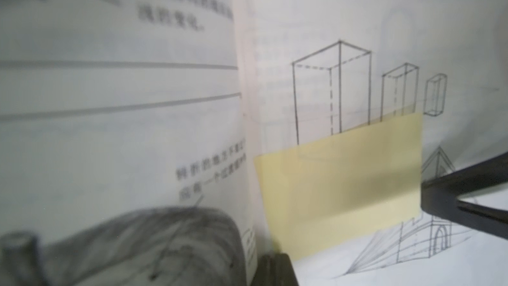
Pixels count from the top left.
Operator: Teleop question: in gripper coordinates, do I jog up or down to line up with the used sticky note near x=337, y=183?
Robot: up
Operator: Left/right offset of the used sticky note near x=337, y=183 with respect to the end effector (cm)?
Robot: right: 2.8 cm
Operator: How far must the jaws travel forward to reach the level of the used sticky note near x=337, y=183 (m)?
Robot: around 0.018 m
